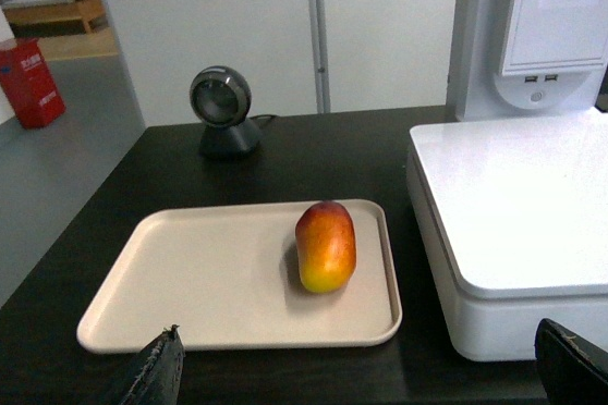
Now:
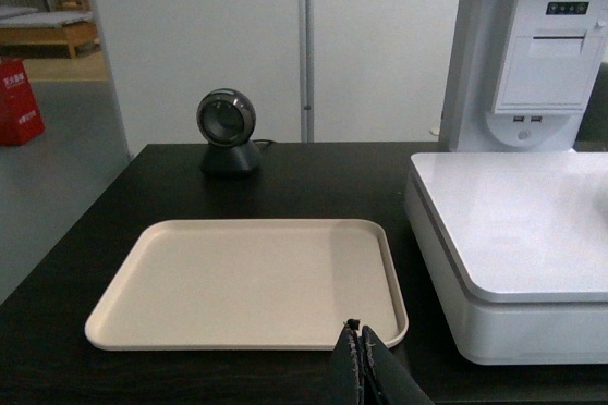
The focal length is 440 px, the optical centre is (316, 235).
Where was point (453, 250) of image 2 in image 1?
[446, 239]
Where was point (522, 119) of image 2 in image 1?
[535, 79]
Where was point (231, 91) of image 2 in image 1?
[222, 69]
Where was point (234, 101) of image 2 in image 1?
[227, 80]
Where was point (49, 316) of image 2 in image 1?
[46, 317]
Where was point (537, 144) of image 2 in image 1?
[553, 105]
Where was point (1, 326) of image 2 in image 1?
[1, 329]
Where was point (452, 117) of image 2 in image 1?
[458, 80]
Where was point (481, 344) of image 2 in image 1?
[474, 341]
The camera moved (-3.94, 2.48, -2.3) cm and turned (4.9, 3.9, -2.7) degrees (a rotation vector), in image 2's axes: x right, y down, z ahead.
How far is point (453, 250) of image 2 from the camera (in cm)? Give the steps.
Same point in image 1: (446, 239)
Lens distortion: small
With the camera's turn undone = (446, 239) rotated by (-4.9, -3.9, 2.7) degrees = (413, 282)
Shift in x = 413 - 453 = -40 px
Pixels from centre = 413 - 316 = 97 px
Depth = (focal length * move right - pixels from centre * move ahead) / shift = (440 * (-3.94) - 97 * (-2.3)) / (-40) = (-1733.6 - (-223.1)) / (-40) = -1510.5 / (-40) = 37.8 cm
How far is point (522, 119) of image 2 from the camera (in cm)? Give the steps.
Same point in image 1: (535, 79)
Lens distortion: small
With the camera's turn undone = (535, 79) rotated by (-4.9, -3.9, 2.7) degrees = (500, 133)
Shift in x = 500 - 522 = -22 px
Pixels from centre = 500 - 316 = 184 px
Depth = (focal length * move right - pixels from centre * move ahead) / shift = (440 * (-3.94) - 184 * (-2.3)) / (-22) = (-1733.6 - (-423.2)) / (-22) = -1310.4 / (-22) = 59.6 cm
